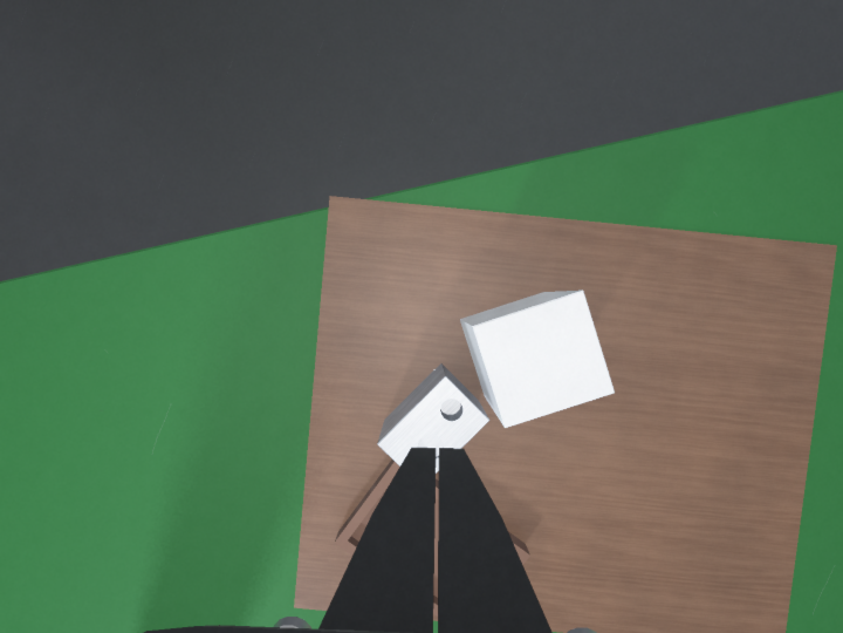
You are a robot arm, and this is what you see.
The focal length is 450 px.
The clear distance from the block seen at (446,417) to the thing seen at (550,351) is 0.2 inches.
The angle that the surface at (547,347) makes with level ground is 0 degrees.
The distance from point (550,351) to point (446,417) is 3.2 inches.
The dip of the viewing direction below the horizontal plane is 88 degrees.
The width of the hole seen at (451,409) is 0.6 inches.
